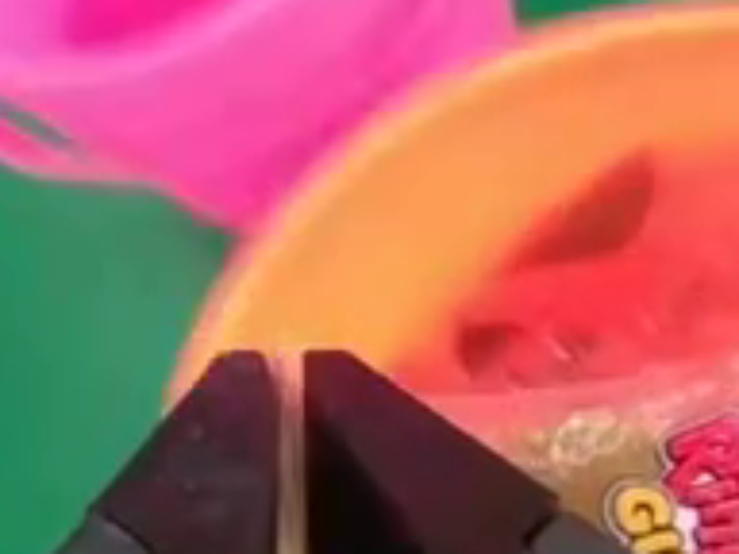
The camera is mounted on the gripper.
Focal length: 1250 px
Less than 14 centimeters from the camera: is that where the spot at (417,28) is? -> No.
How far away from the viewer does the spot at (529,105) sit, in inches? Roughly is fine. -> 8 inches.
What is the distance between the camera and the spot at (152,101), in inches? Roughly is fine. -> 9 inches.
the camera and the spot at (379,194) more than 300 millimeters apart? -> No.
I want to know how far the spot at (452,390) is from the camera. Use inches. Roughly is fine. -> 10 inches.
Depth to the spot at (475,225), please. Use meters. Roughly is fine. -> 0.22 meters.
